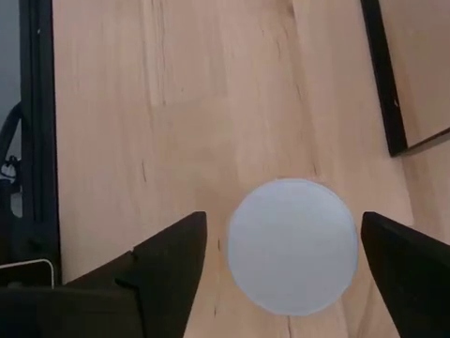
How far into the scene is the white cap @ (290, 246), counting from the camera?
0.10 m
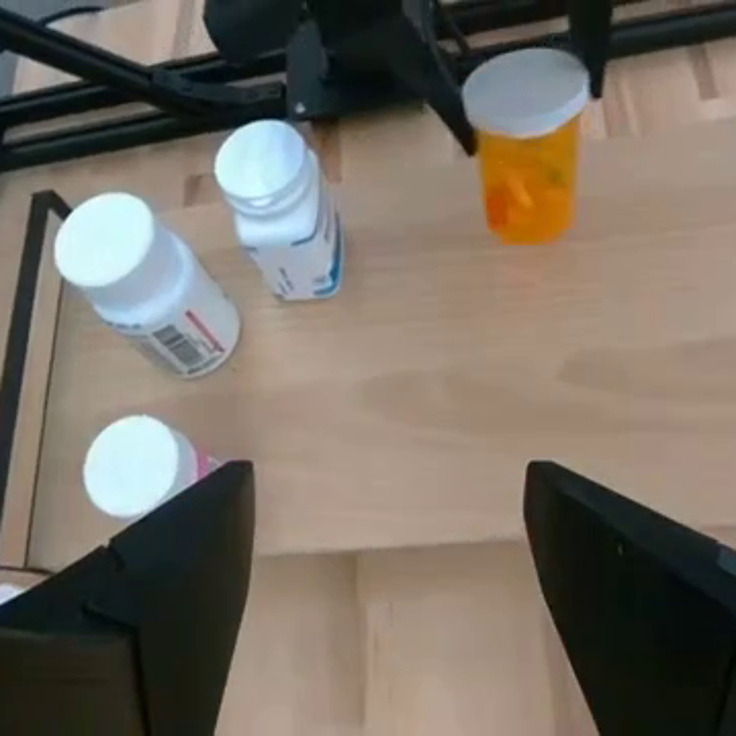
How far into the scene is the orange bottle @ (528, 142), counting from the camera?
0.24 m
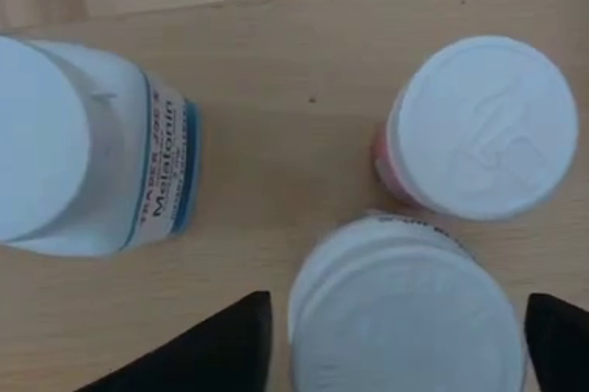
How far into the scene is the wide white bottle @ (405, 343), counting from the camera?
0.09 m
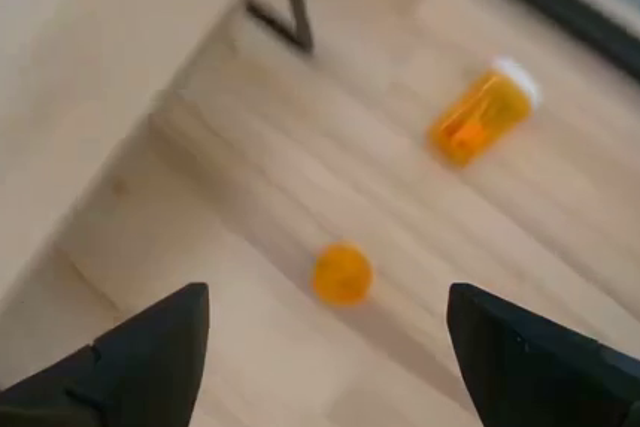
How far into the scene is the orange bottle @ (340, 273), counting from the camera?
0.31 m
